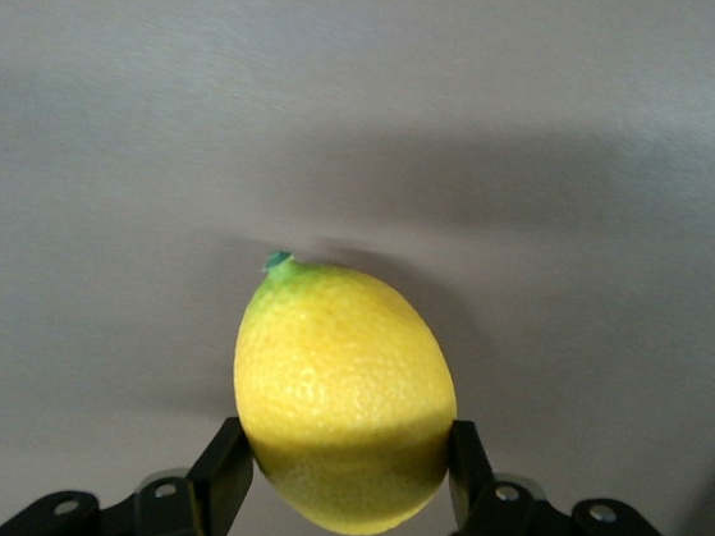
1. I'm checking: the point at <58, 516> further than 5 centimetres from the camera? Write 1 for yes and 0 for no.
1
2. how far away is the point at <395, 76> from the camera in this shot
Tell me briefly.
The point at <395, 76> sits about 15.8 centimetres away.
3. Let me check the distance from the point at <395, 76> to the point at <234, 106>. Tell me briefly.
Somewhere around 5.3 centimetres.
4. Could you estimate how far the point at <120, 339> is from the camera? Tell me briefly.
About 18.8 centimetres from the camera.
5. What's the length of the vector from the point at <120, 339> to the point at <319, 115>? Tell me briefly.
That's roughly 11.1 centimetres.
6. Let me check the distance from the point at <58, 516> to the point at <523, 152>. Tell me briefly.
They're about 15.8 centimetres apart.
7. From the camera, how far is the point at <362, 201>? Tell me briefly.
Roughly 17.0 centimetres from the viewpoint.
